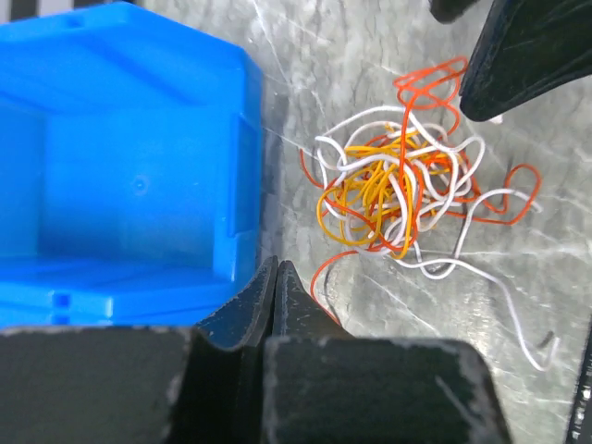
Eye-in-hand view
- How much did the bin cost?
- The photo can't show what the bin cost.
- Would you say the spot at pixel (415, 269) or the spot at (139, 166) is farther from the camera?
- The spot at (139, 166).
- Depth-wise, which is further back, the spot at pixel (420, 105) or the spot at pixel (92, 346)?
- The spot at pixel (420, 105).
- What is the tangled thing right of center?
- a tangle of thin wires or cords
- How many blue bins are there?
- There is one blue bin.
